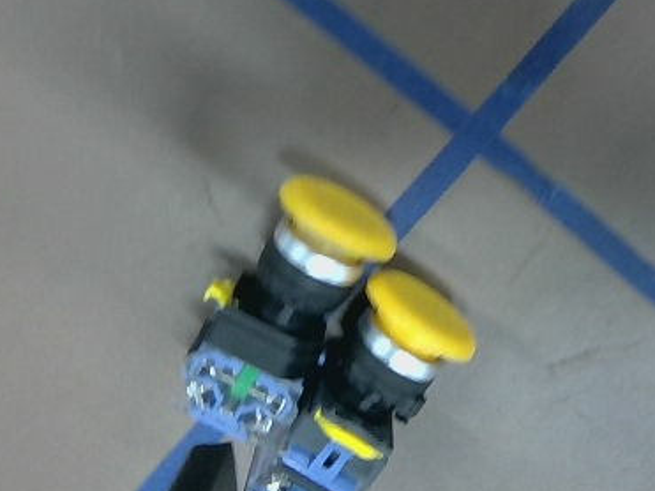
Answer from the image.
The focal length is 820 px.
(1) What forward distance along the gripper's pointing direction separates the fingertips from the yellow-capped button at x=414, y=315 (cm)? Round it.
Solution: That'd be 8cm.
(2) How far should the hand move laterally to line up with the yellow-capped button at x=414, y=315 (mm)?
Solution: 14mm to the left to line up with the yellow-capped button at x=414, y=315.
